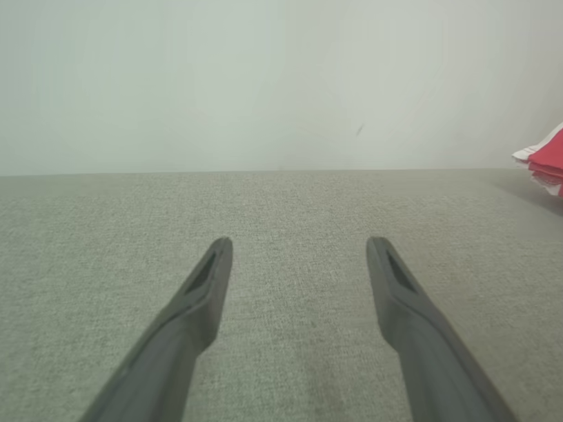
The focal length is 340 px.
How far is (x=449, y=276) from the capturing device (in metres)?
0.198

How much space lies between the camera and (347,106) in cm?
50.3

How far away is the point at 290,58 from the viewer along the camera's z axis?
18.17 inches

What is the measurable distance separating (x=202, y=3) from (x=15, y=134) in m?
0.291

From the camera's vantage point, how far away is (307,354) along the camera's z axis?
0.481 feet

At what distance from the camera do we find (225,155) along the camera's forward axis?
0.506 metres

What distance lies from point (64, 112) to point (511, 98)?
666 millimetres

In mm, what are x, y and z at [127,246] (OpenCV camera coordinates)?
(-94, 22, 209)

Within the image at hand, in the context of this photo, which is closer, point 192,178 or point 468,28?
point 192,178

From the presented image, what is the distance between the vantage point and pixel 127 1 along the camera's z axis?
1.324ft

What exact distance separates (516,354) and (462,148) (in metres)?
0.493

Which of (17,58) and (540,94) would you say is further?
(540,94)

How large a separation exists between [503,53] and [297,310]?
1.817 ft

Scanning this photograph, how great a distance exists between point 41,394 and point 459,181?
376 mm

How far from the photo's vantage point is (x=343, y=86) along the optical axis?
1.607 ft

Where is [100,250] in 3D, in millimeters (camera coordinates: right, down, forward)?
(-109, 24, 204)

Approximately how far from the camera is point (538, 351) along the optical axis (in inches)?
6.03

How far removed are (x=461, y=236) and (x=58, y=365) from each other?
253 mm

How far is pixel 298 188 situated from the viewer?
305 millimetres

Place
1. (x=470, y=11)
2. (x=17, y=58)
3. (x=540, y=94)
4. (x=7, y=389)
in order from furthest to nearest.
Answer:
(x=540, y=94) > (x=470, y=11) > (x=17, y=58) > (x=7, y=389)

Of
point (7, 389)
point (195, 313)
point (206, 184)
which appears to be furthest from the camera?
point (206, 184)

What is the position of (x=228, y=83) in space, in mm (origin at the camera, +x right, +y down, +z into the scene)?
(-69, -170, 462)

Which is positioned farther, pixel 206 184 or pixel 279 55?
pixel 279 55
